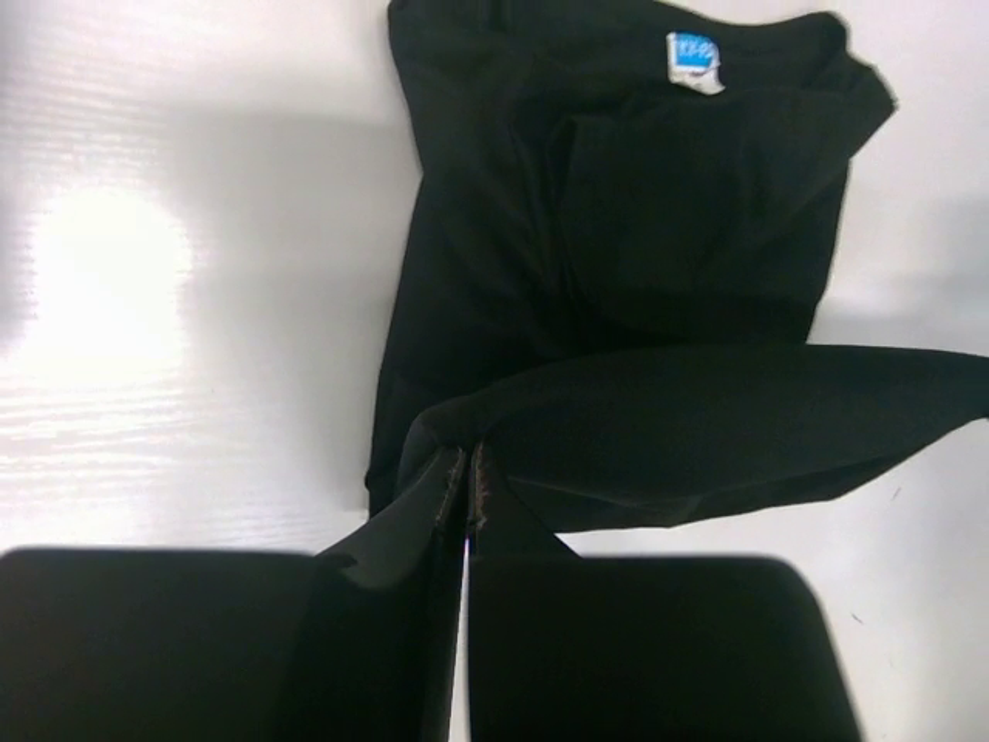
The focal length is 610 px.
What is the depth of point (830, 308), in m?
0.350
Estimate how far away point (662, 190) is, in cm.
27.9
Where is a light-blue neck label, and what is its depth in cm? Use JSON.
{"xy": [694, 59], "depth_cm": 27.3}
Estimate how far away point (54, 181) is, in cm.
19.2
